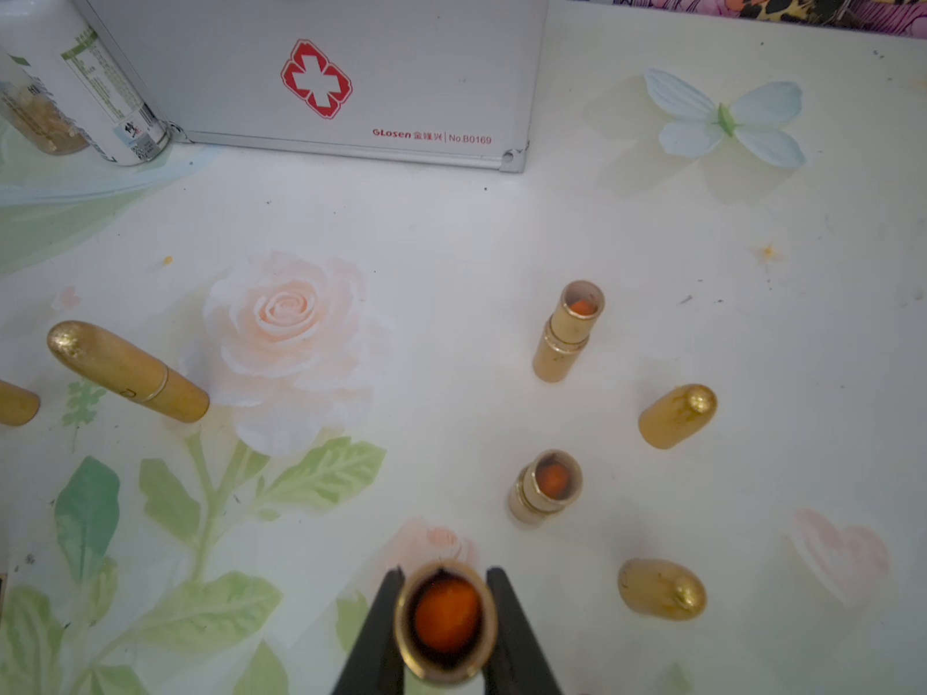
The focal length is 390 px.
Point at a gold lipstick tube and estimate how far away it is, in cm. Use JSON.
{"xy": [84, 346], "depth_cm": 14.1}
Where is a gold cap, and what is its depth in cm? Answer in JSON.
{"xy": [683, 411], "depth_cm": 16.0}
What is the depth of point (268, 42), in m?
0.211
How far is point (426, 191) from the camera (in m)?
0.254
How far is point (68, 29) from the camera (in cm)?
21.3
